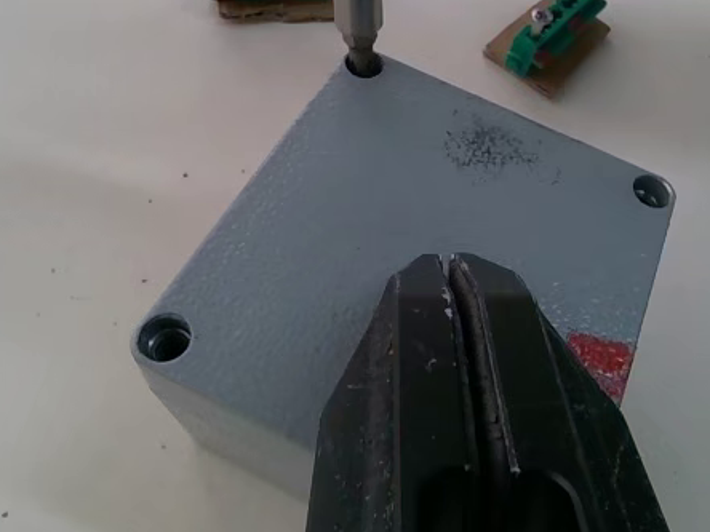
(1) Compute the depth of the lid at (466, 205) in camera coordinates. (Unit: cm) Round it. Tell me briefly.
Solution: The lid at (466, 205) appears at a camera distance of 11 cm.
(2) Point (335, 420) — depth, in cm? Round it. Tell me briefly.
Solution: Point (335, 420) has a depth from the camera of 7 cm.
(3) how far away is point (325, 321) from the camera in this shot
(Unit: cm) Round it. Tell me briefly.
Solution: The distance between the lens and point (325, 321) is 10 cm.
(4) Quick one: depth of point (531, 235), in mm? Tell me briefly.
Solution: Seen from the camera, point (531, 235) lies at a depth of 108 mm.
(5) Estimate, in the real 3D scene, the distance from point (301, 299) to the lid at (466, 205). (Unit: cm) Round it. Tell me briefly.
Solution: Point (301, 299) and the lid at (466, 205) sit about 3 cm from each other.
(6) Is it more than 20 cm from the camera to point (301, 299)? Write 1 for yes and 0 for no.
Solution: 0
